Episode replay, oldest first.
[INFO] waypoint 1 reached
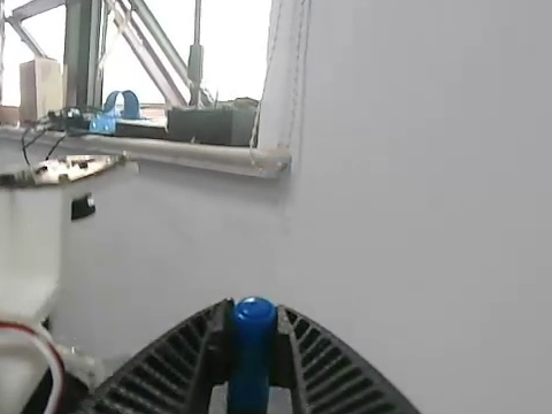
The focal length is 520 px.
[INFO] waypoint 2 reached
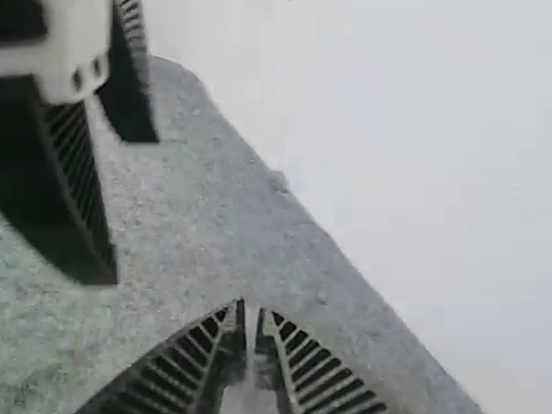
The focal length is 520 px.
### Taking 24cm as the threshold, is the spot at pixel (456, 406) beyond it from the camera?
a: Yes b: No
a: Yes

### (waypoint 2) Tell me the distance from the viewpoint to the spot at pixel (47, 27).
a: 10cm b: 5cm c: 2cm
a: 10cm

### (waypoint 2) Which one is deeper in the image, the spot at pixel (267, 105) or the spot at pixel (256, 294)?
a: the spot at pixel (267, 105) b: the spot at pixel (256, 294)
a: the spot at pixel (267, 105)

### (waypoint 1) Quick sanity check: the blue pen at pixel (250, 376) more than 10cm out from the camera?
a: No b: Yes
b: Yes

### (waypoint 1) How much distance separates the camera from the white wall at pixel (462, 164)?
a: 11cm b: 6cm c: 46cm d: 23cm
c: 46cm

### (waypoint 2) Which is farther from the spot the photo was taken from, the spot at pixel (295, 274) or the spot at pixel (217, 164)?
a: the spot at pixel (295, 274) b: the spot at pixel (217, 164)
b: the spot at pixel (217, 164)

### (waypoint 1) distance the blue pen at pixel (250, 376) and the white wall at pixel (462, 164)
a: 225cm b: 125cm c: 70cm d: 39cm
d: 39cm

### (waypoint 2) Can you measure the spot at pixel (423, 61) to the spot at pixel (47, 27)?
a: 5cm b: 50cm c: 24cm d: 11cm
b: 50cm

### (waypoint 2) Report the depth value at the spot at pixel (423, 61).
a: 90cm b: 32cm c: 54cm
c: 54cm

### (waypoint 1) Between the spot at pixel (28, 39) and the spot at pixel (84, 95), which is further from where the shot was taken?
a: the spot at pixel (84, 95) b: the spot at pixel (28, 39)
b: the spot at pixel (28, 39)

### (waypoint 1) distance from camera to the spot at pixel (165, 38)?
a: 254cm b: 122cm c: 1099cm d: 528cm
b: 122cm

